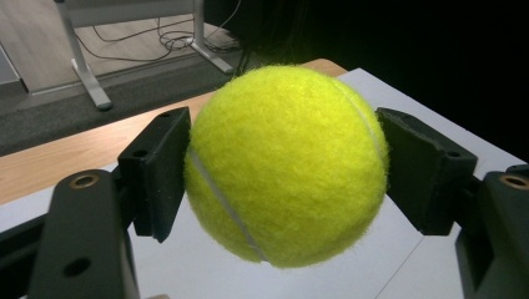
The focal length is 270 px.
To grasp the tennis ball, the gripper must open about 0.068 m.
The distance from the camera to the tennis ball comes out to 0.078 m.
